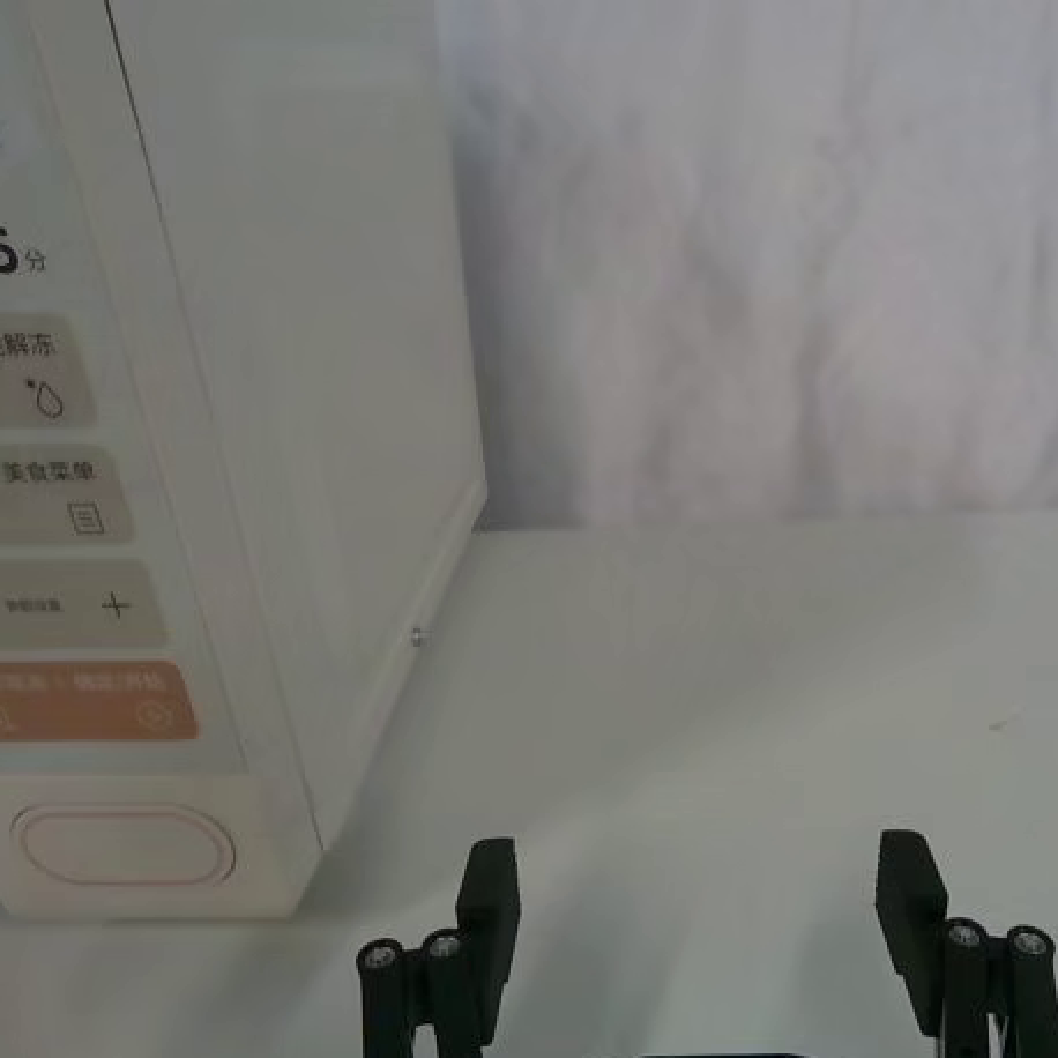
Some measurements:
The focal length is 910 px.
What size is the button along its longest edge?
5.6 centimeters

